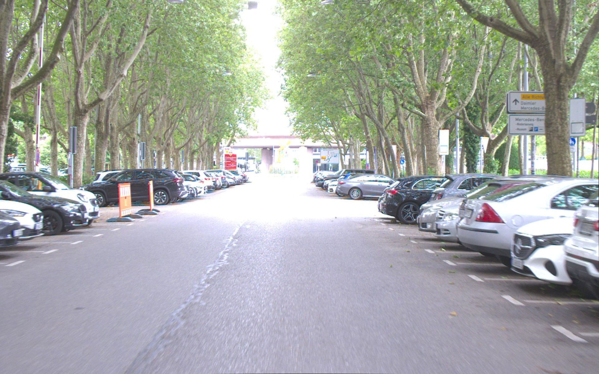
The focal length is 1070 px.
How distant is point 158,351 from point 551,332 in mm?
3824

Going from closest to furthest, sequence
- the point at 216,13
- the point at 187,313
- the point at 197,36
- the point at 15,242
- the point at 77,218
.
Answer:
the point at 187,313 → the point at 15,242 → the point at 77,218 → the point at 216,13 → the point at 197,36

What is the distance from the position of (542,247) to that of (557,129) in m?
18.2

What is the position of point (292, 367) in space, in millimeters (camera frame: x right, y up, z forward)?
(-35, -1376, 8020)

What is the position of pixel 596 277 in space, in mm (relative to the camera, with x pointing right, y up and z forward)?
(3065, -963, 10962)

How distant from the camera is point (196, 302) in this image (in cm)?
1206

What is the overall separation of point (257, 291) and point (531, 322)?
3728 mm

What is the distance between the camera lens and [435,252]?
786 inches

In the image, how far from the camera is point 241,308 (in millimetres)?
11444

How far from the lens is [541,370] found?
26.4 ft

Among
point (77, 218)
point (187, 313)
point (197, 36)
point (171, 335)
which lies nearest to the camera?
point (171, 335)

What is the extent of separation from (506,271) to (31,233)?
8.23 meters

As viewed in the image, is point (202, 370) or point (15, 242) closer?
point (202, 370)

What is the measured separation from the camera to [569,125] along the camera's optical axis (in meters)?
30.6

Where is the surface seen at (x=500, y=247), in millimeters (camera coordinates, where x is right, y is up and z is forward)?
(2943, -921, 15471)

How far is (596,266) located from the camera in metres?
10.8

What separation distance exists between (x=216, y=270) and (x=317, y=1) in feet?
156

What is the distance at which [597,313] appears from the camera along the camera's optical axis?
38.2 ft

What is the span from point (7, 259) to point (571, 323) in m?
11.2

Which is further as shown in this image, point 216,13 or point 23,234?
point 216,13

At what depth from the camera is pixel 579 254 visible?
451 inches

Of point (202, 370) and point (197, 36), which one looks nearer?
point (202, 370)

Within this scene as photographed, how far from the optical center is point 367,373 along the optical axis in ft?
25.9
